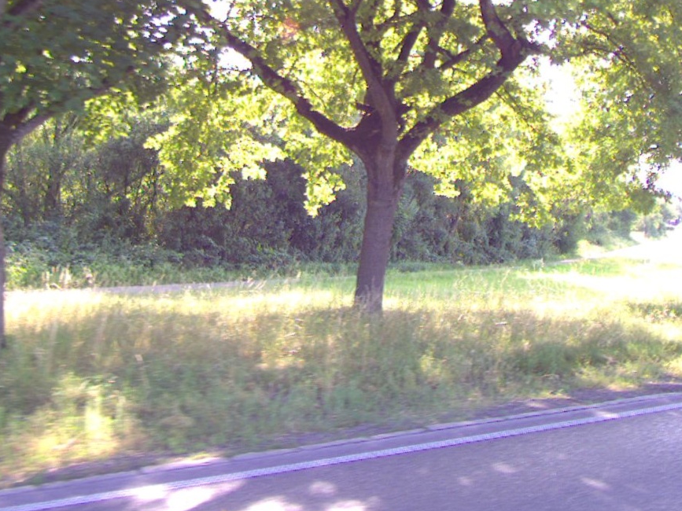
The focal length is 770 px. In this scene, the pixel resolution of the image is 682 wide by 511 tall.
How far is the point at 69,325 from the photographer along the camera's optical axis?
29.0 ft

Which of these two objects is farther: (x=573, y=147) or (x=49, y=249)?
(x=49, y=249)

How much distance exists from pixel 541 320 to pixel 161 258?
1640 centimetres

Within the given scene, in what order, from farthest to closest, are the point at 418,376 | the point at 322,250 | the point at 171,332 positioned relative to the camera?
the point at 322,250, the point at 171,332, the point at 418,376

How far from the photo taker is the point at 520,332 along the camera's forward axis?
1081cm

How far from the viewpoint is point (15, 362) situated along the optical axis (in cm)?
689

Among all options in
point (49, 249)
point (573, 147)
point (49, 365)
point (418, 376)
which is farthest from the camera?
point (49, 249)

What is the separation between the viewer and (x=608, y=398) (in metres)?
7.91

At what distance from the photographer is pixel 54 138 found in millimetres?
31972

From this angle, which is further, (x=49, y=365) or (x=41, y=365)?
(x=49, y=365)

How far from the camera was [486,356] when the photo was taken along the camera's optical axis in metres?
9.82

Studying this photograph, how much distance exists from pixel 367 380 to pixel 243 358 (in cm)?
146

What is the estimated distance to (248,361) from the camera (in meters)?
8.33

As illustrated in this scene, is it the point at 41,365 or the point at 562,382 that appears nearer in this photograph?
the point at 41,365

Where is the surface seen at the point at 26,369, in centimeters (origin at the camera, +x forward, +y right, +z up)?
(712, -299, -104)

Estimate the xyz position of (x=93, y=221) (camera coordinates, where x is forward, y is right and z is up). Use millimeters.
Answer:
(28572, -9415, 1238)

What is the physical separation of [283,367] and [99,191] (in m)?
24.3

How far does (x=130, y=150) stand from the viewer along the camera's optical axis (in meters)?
30.5

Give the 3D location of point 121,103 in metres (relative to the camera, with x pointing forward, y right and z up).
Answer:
(13.68, -3.98, 2.65)

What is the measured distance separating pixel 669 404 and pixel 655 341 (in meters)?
4.58

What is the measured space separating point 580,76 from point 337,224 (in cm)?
1846

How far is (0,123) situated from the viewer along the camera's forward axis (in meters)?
8.76

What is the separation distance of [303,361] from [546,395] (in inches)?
102
